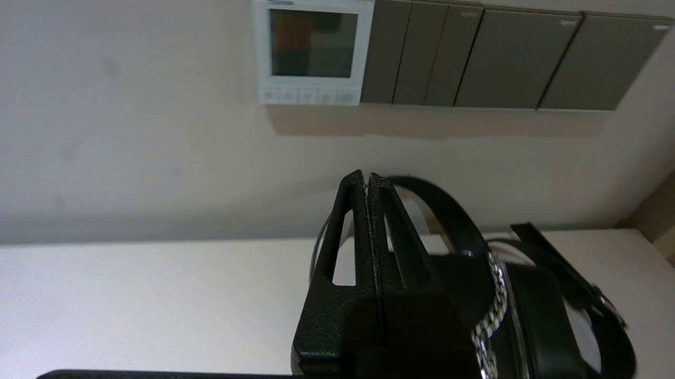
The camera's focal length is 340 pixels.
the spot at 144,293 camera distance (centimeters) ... 33.8
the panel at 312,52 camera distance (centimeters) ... 26.3
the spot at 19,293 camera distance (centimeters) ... 32.7
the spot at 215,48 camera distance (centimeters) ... 27.0
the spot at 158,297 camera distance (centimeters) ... 33.7
